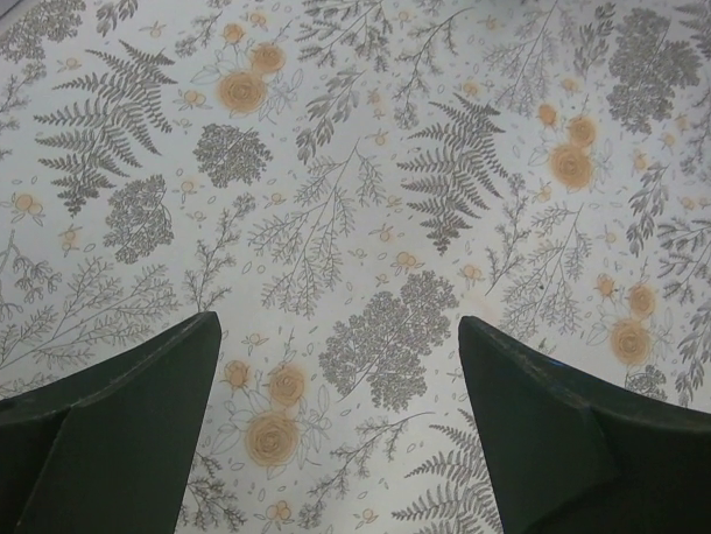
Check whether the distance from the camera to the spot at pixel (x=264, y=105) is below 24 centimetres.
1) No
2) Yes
1
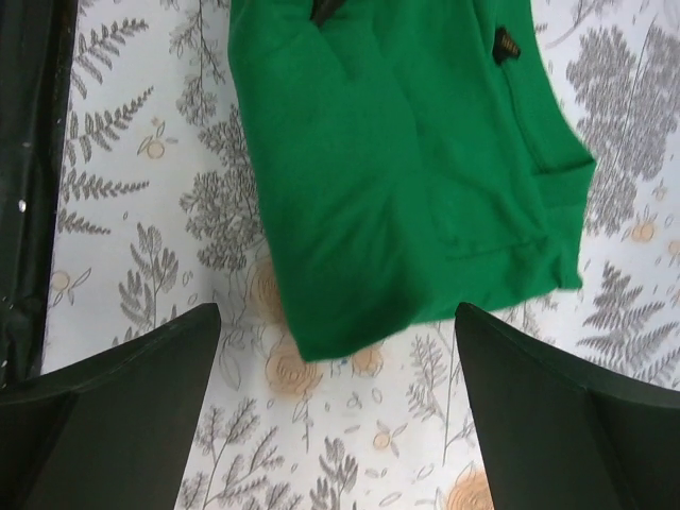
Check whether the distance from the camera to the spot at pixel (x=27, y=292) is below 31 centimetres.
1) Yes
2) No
1
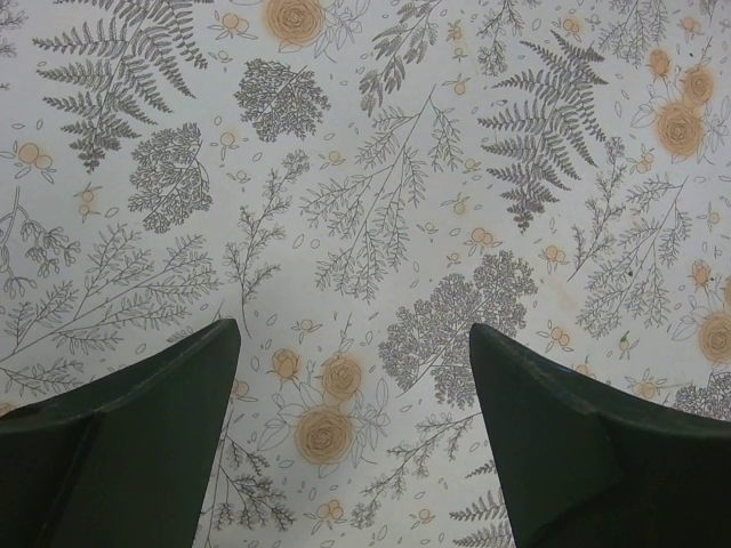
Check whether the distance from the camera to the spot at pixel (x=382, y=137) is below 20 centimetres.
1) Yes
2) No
2
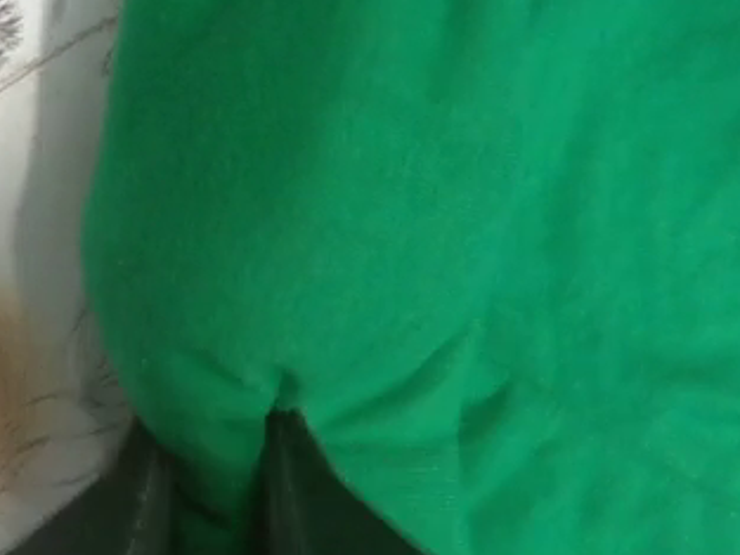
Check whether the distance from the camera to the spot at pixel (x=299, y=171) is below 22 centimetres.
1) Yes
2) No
1
